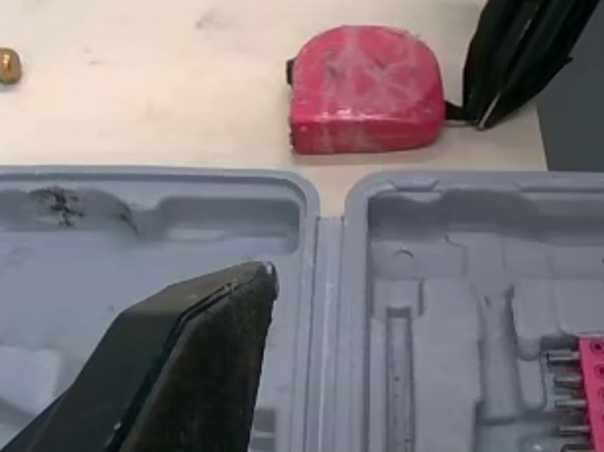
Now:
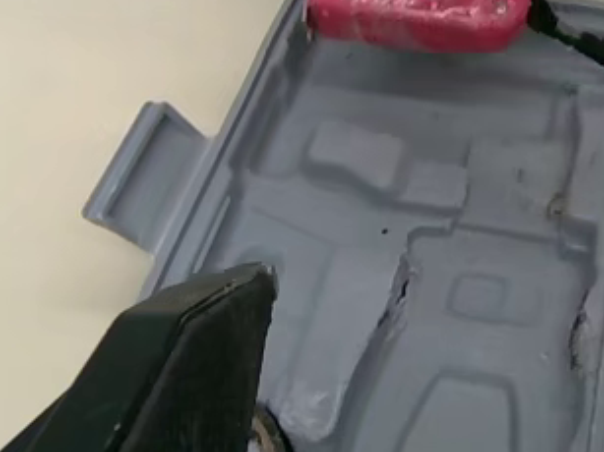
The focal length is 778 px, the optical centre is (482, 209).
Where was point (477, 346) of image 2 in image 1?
out of view
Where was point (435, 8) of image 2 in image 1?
moved
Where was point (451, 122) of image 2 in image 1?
hidden
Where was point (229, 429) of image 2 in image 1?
on the gripper
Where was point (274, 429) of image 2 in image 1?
out of view
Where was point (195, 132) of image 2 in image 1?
out of view
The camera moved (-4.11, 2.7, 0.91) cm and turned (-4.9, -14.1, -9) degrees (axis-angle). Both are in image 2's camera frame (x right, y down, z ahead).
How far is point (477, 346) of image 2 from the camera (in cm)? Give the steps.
In image 1: out of view, so can't triangulate
Estimated depth ~ 20.4 cm
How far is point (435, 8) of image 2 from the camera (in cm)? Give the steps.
In image 1: it moved, so can't triangulate
Estimated depth ~ 20.1 cm
